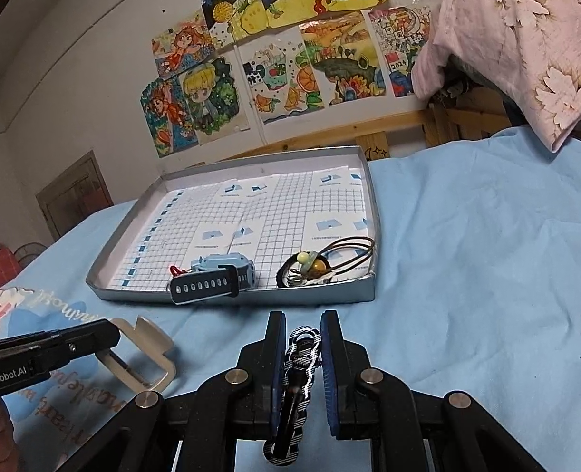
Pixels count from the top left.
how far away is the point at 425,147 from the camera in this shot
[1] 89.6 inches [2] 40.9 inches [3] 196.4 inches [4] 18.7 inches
2
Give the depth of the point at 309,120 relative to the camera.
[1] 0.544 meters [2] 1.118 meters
2
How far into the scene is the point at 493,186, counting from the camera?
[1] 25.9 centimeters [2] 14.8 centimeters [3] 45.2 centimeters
1
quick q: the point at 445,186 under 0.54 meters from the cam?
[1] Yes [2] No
1
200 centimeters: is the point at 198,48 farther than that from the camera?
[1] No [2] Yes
1
